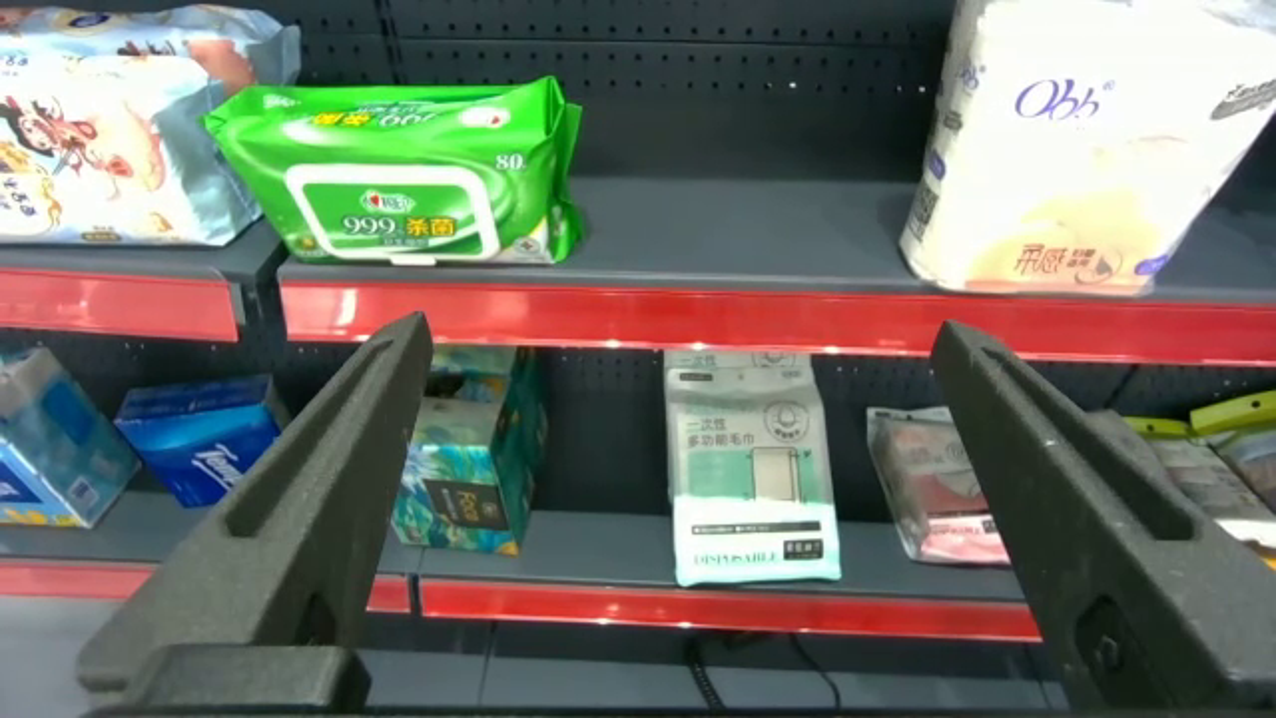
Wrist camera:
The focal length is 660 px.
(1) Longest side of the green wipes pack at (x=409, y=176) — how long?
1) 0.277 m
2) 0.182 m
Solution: 2
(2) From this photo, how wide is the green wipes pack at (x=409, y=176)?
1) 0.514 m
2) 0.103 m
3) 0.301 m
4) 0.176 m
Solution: 2
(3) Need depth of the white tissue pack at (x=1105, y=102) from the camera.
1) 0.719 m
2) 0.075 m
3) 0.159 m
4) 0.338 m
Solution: 4
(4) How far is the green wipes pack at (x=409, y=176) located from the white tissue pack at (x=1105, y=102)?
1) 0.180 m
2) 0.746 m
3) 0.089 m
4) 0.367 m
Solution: 4
